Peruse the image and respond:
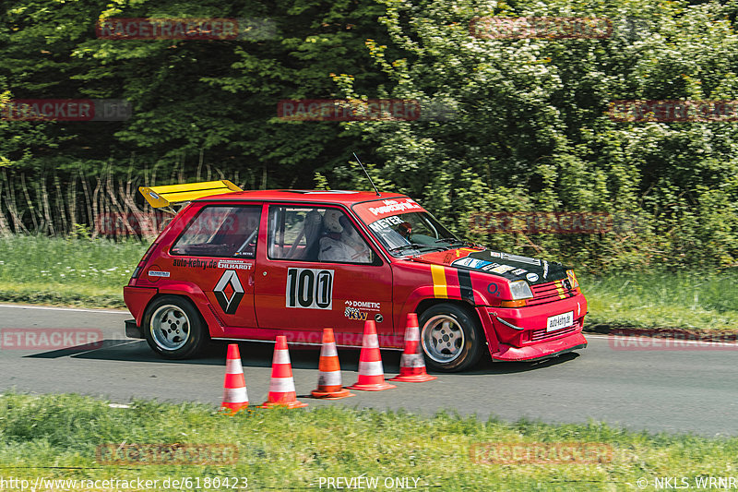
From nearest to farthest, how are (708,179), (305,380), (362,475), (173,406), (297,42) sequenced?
(362,475) → (173,406) → (305,380) → (708,179) → (297,42)

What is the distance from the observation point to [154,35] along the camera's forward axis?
3981 centimetres

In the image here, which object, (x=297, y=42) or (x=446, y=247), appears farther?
(x=297, y=42)

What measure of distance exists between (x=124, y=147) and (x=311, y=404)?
30.0 metres

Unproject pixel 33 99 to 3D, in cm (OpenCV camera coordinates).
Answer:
(-850, -372, 4503)

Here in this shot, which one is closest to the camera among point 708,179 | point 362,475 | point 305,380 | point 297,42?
point 362,475

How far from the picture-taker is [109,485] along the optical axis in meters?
10.3

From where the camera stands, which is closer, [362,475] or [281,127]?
[362,475]

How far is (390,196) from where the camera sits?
798 inches

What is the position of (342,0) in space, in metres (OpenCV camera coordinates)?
(-0.55, -5.11, 37.00)

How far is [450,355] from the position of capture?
1723cm

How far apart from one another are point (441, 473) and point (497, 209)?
19480 mm

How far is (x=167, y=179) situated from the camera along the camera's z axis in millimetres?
41531

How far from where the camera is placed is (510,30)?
30906 millimetres

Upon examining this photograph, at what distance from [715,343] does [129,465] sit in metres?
10.8

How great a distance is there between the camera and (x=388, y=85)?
37.9 m

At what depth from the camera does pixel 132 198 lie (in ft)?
121

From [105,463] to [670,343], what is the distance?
1060 centimetres

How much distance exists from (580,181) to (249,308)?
458 inches

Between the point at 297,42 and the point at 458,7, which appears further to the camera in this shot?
the point at 297,42

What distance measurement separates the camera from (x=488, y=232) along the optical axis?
97.2 feet

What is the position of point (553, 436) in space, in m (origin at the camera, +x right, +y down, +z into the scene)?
(1.26, 1.30, 12.14)

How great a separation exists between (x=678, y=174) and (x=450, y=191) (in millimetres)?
4024
